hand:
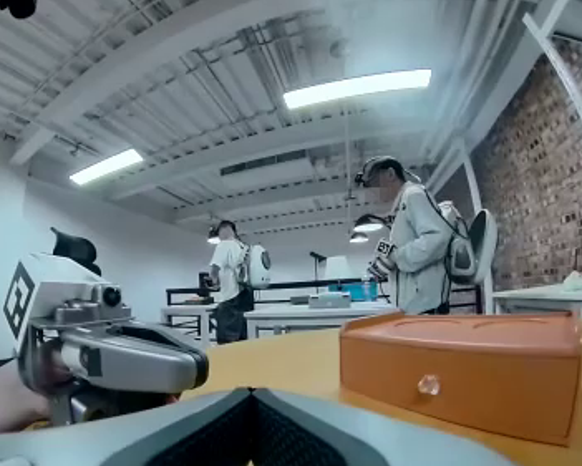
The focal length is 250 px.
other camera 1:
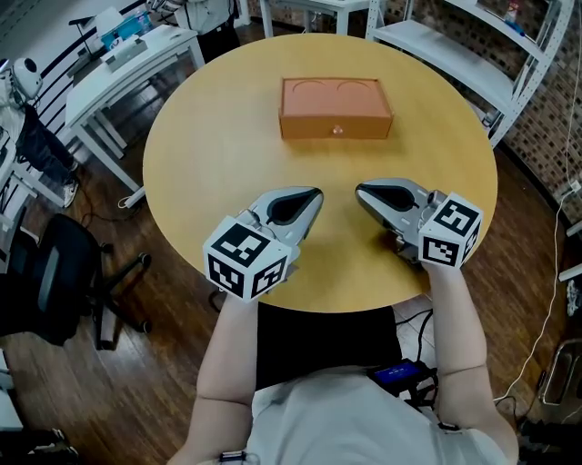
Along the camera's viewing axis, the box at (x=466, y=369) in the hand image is 0.6 ft out.
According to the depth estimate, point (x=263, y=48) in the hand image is 7.7 ft from the camera.
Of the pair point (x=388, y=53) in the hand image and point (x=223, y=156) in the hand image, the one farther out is point (x=223, y=156) in the hand image.
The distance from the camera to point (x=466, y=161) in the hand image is 10.6 ft.
